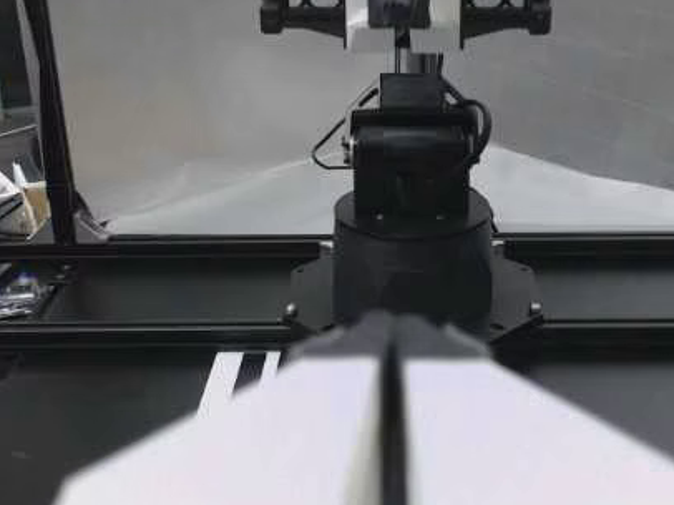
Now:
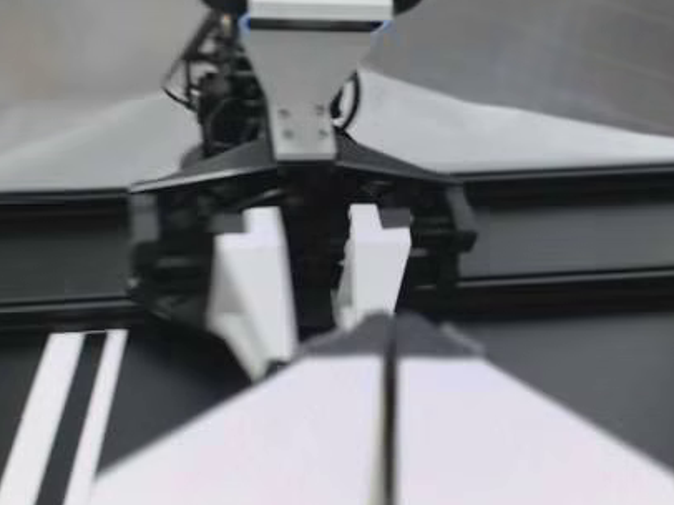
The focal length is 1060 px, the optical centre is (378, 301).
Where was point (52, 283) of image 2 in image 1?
[213, 310]
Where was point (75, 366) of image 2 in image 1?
[235, 380]
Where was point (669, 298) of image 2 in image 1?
out of view
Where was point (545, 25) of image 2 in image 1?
[663, 105]
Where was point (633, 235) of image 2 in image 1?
out of view
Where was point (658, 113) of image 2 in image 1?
out of view
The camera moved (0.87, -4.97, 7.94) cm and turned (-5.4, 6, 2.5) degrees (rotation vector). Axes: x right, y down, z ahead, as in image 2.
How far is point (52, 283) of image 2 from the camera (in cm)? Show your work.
In image 1: (213, 310)
Lens distortion: small
With the camera's turn undone = (213, 310) rotated by (5.4, -6, -2.5) degrees = (95, 219)
Parallax in y = 219 - 283 = -64 px
Pixels from centre = 219 - 301 = -82 px
Depth = (focal length · move down - pixels from centre · move ahead) / parallax = (1060 · (-4.97) - (-82) · 7.94) / (-64) = (-5268.2 - (-651.08)) / (-64) = -4617.12 / (-64) = 72.1 cm
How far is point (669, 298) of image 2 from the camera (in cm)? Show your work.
In image 1: out of view, so can't triangulate
Estimated depth ≈ 70.6 cm
